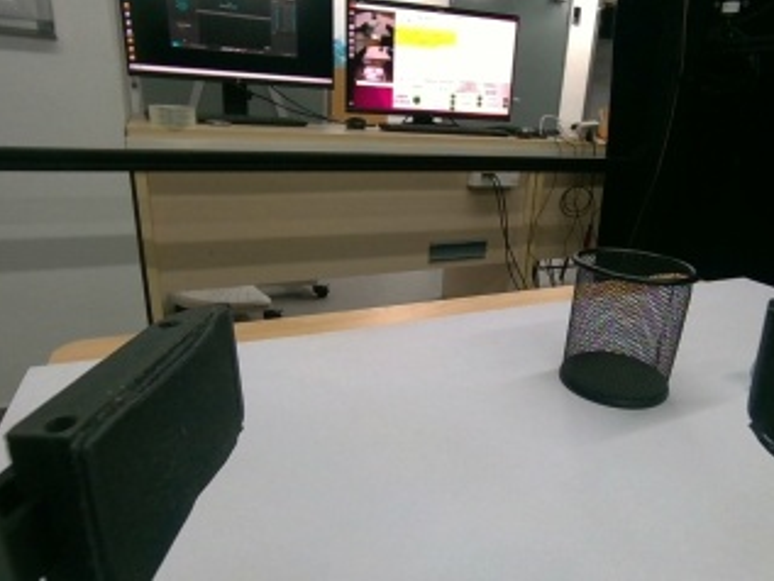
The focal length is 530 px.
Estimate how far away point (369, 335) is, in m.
0.481
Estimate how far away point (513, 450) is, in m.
0.326
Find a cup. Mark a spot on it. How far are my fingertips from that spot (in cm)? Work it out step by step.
Where the fingertips would meet: pixel (483, 322), depth ≈ 11.4 cm
Cup: pixel (633, 286), depth ≈ 35.3 cm
Forward = object depth − fingertip depth = 35.3 − 11.4 = 23.9 cm
Right of the fingertips ≈ 12.1 cm
Down from the fingertips ≈ -0.8 cm
Distance = √(forward² + right² + down²) = √(23.9² + 12.1² + (-0.8)²) = 26.8 cm
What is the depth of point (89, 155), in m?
0.955
